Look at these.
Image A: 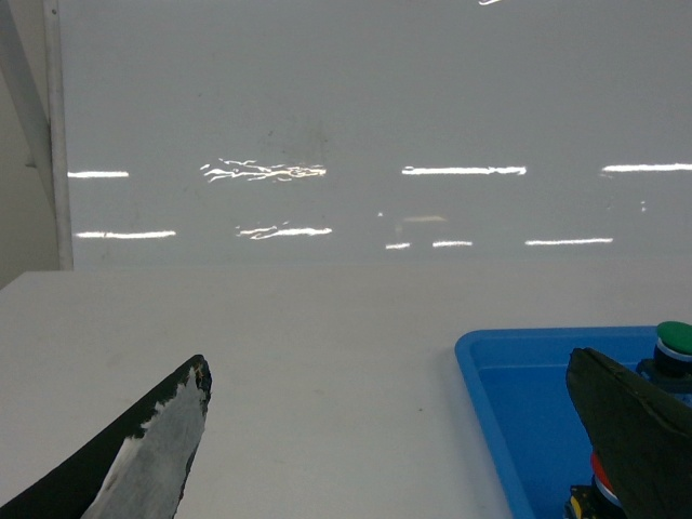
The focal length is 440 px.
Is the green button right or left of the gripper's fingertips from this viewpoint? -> Right.
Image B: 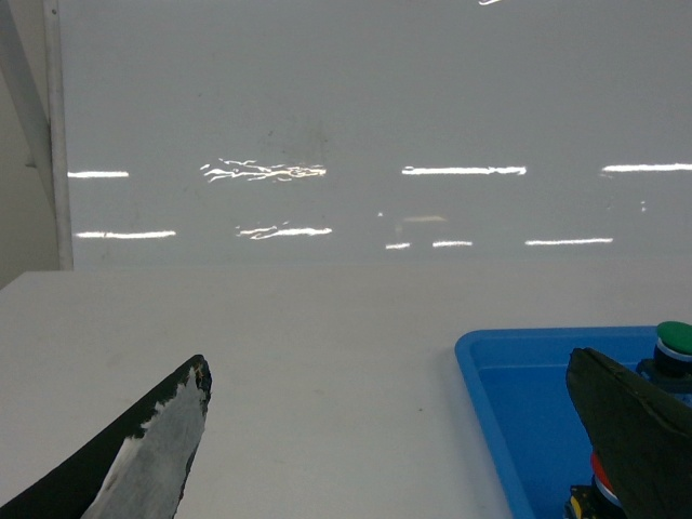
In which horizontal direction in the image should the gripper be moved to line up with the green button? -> Right.
